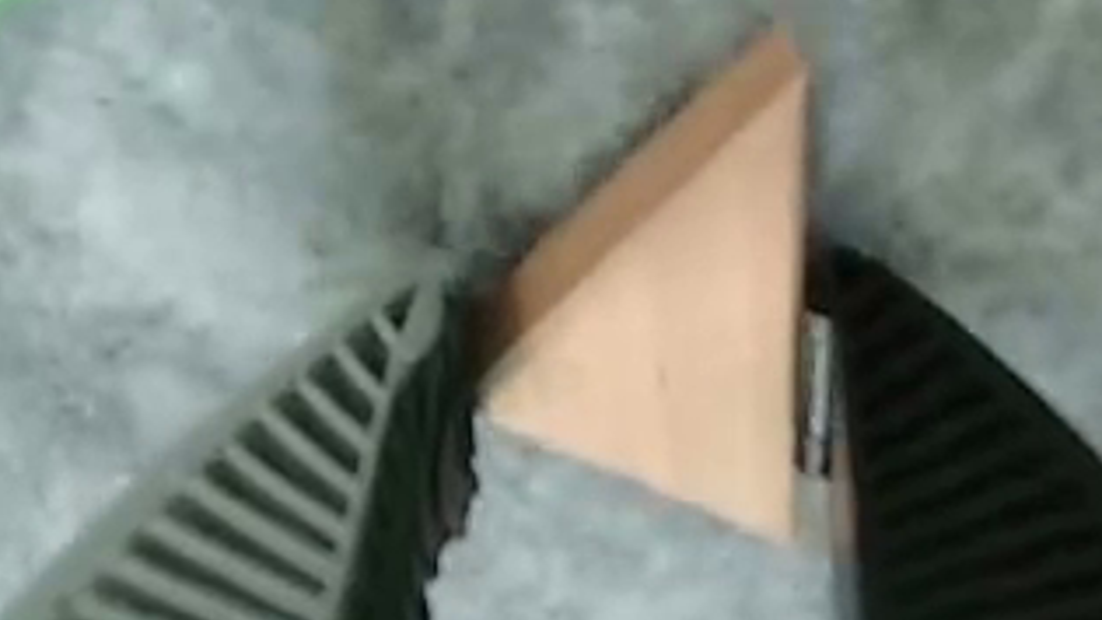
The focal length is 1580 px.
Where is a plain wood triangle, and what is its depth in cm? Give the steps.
Position in the image: (648, 320)
Edges: (516, 275), (800, 286)
Apparent span = √((800 − 516)² + (286 − 275)²) = 284 px
True span ≈ 2.1 cm
Depth = focal length × true span ÷ apparent span = 1580 × 2.1 ÷ 284 = 11.7 cm
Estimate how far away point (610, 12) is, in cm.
10.3
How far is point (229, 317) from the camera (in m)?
0.118
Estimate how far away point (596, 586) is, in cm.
14.0
